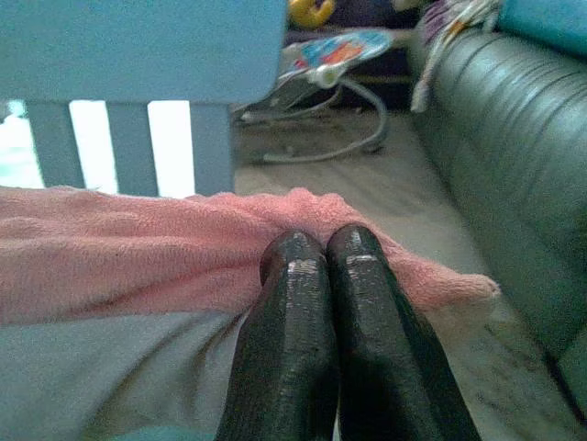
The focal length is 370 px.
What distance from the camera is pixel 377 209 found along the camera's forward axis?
101.8 cm

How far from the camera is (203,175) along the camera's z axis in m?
0.411

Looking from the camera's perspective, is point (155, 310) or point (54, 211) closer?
point (155, 310)

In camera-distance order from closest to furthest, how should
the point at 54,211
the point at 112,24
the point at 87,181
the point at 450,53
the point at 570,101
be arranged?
1. the point at 54,211
2. the point at 112,24
3. the point at 87,181
4. the point at 570,101
5. the point at 450,53

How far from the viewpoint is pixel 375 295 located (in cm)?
6.7

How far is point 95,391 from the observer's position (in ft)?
0.302

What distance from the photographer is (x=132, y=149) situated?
1.338 ft

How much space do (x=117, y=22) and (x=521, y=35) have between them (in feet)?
2.654

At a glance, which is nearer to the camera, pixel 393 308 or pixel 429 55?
pixel 393 308

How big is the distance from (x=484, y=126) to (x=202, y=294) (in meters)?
0.751

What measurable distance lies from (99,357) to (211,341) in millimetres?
28

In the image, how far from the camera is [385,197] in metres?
1.073

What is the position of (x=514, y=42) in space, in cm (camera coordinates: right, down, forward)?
(44.4, -36.3, 75.9)

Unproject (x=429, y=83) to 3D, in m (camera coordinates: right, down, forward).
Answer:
(0.366, -0.377, 1.023)

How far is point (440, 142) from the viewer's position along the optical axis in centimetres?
100.1

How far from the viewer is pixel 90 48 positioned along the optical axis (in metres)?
0.365

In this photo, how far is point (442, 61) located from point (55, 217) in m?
1.048

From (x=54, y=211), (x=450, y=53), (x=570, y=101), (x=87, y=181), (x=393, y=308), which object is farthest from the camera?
(x=450, y=53)

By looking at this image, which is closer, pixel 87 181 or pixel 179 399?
pixel 179 399

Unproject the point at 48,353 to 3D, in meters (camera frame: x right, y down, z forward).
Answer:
(-0.063, 0.034, 0.094)

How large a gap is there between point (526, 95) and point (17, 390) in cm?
71.9

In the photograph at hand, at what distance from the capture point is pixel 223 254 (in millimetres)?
105

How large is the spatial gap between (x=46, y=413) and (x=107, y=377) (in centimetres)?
1.6
